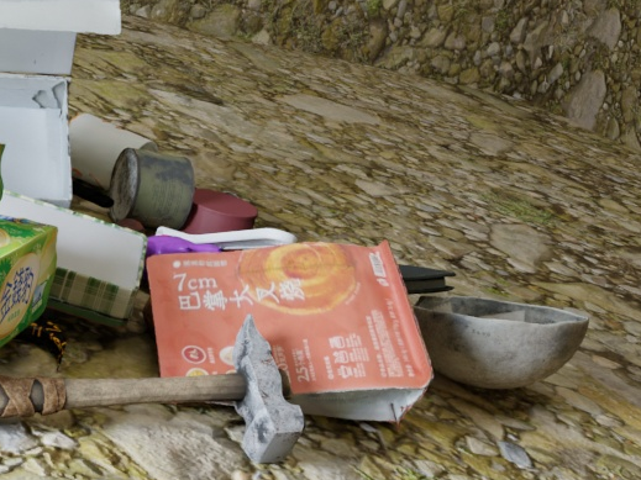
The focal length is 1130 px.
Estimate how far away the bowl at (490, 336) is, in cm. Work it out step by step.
Edges: (413, 307), (587, 329)
Actual size ≈ 17.4 cm
Size in pixels = sqrt((587 - 413)^2 + (329 - 307)^2) = 175 px
Distance from the camera = focal length * actual size / size in pixels = 1130 * 17.4 / 175 = 112.4 cm
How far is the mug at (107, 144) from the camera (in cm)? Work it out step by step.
Edges: (77, 115), (154, 148)
Actual size ≈ 10.6 cm
Size in pixels = sqrt((154 - 77)^2 + (148 - 115)^2) = 84 px
Distance from the camera = focal length * actual size / size in pixels = 1130 * 10.6 / 84 = 142.6 cm
